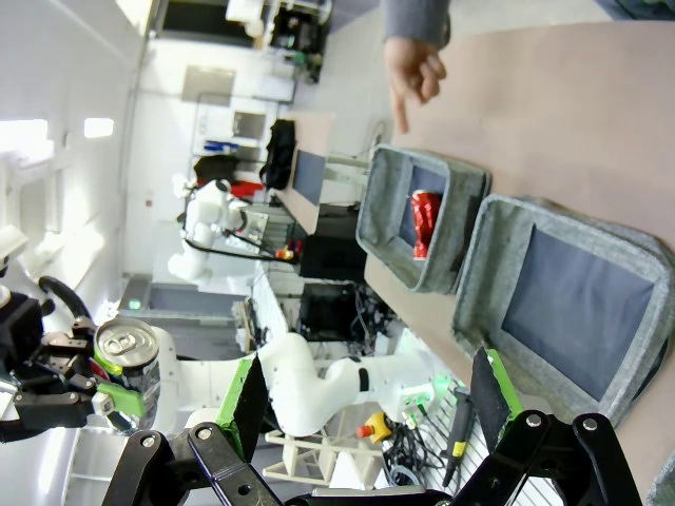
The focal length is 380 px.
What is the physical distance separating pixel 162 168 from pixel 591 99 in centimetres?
562.5

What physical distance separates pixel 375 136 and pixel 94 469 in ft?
12.421

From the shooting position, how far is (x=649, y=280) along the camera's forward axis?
1.034 ft

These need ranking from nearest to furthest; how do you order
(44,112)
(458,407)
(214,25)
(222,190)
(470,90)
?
(470,90)
(458,407)
(222,190)
(44,112)
(214,25)

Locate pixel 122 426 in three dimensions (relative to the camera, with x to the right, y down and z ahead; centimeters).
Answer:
(-18.1, 13.9, 27.5)

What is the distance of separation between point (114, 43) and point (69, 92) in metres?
1.409

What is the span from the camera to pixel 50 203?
261.1 cm

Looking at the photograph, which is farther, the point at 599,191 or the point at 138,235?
the point at 138,235

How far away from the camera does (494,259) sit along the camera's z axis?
0.523m

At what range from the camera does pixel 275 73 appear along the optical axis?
5.197 m

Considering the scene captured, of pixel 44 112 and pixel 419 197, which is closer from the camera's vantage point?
pixel 419 197

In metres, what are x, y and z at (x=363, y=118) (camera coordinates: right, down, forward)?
(0.228, -1.217, 3.117)

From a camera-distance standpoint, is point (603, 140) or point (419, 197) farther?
point (419, 197)

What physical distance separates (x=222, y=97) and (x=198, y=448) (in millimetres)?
5803

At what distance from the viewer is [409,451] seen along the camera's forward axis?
96.2cm

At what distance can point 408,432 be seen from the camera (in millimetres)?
971

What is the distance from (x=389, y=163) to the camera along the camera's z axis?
0.809 m

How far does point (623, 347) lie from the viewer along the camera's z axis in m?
0.343

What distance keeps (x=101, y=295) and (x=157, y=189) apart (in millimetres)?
1839

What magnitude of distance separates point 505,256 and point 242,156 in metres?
5.347

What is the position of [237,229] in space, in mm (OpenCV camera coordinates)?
(-514, -176, 1984)

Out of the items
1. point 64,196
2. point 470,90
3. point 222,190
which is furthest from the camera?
point 64,196

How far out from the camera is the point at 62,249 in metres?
2.915
